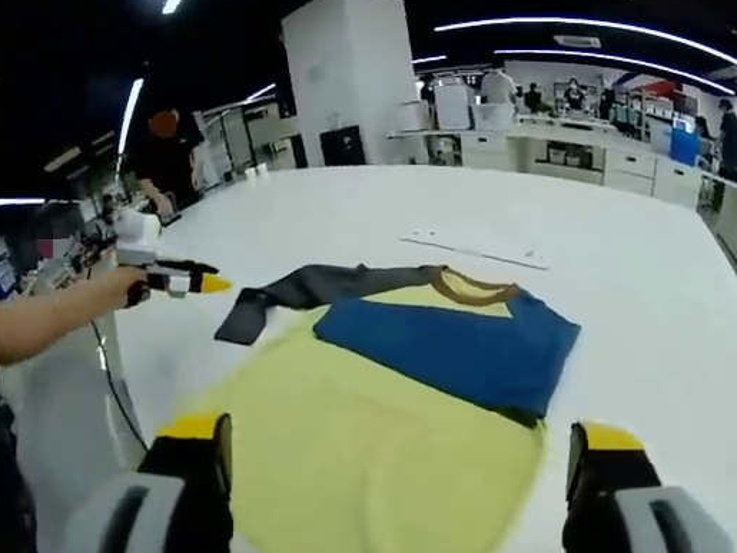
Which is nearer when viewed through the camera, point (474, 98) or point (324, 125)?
point (474, 98)

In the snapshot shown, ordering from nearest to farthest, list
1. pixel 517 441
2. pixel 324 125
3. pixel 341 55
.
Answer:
pixel 517 441
pixel 341 55
pixel 324 125

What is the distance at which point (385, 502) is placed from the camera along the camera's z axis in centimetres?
19.5

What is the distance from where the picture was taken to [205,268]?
1.360 feet

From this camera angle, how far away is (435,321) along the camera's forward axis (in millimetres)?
368

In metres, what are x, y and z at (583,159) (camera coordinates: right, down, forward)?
(3.093, -1.751, 3.354)

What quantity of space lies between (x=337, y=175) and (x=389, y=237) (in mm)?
798

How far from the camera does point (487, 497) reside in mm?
178

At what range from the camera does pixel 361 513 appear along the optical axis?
18.8 cm

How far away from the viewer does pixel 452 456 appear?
0.22 metres

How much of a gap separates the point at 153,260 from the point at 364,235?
0.43m

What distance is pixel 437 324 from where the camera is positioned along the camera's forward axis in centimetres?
36.4

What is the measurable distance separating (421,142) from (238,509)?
3335 mm

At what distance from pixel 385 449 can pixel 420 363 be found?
4.24 inches

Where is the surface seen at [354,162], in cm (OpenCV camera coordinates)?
(-14.7, -106.8, 269.5)

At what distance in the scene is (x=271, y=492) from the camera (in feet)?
0.70

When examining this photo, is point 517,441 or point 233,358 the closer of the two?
point 517,441

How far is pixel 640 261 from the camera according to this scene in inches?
15.01

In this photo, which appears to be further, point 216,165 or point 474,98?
point 216,165

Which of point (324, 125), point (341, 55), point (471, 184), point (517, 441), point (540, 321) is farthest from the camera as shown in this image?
point (324, 125)

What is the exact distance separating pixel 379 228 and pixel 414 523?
582 millimetres

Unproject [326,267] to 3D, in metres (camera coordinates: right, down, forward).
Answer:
(-0.074, -0.016, 0.532)

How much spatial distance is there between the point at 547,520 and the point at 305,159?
3.66 meters
